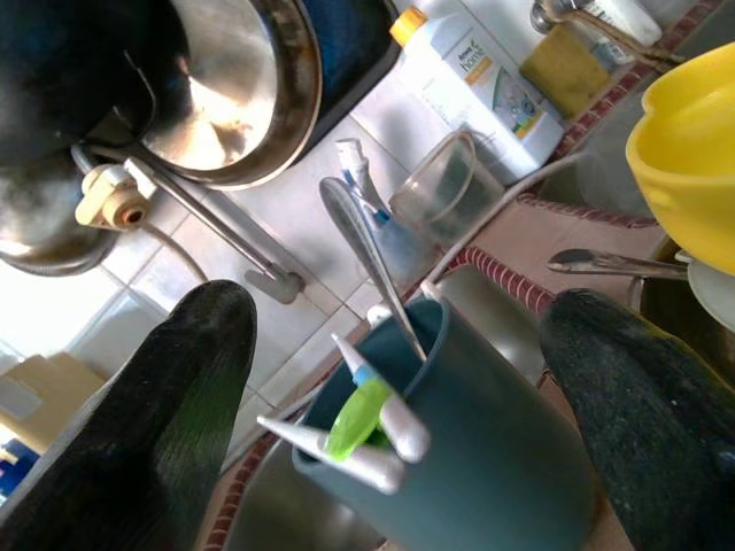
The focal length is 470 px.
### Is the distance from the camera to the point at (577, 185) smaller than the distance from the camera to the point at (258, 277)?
yes

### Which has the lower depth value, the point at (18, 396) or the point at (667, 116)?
point at (667, 116)

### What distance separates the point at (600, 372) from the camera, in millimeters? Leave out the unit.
77

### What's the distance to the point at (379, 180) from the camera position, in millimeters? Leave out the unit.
613

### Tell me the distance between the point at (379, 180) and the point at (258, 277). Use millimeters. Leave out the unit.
202

